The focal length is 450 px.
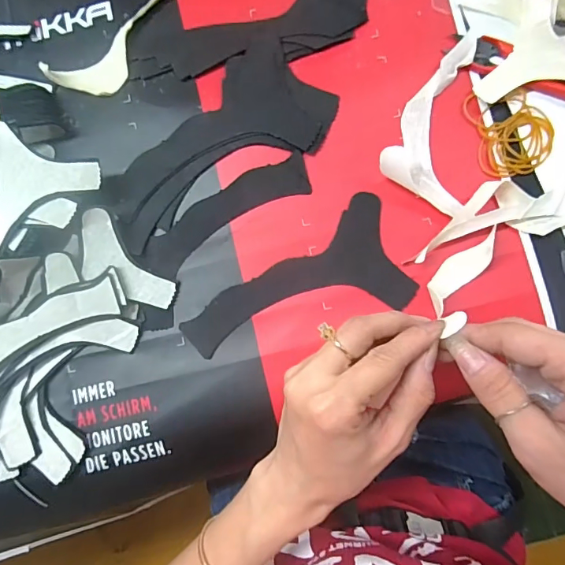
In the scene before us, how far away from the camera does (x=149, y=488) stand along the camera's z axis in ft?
1.53

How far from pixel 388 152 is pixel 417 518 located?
30.1 cm

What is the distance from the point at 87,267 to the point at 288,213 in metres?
0.17

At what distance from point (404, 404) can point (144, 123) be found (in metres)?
0.31

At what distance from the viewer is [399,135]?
1.212ft

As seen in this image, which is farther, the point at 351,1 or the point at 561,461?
the point at 351,1

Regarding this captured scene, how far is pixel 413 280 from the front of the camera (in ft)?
1.17

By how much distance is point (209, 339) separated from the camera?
364mm

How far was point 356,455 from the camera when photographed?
231 millimetres

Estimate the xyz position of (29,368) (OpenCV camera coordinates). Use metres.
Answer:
(-0.207, 0.070, 0.364)

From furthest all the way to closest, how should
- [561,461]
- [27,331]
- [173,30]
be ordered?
[173,30] → [27,331] → [561,461]

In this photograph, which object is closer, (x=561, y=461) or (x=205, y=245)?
(x=561, y=461)

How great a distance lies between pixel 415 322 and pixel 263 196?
180mm

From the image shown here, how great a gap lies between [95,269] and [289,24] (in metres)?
0.26

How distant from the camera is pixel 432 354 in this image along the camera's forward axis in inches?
9.49

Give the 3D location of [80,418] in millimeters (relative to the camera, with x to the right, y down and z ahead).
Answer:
(-166, 113, 366)

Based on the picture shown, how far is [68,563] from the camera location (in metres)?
1.08

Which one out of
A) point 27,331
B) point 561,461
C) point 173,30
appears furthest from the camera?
point 173,30

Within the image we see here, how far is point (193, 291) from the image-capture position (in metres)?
0.37

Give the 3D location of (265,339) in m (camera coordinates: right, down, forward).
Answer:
(-0.013, 0.046, 0.362)

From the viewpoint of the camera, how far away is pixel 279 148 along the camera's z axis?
37.2cm

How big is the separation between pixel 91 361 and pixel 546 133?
419mm
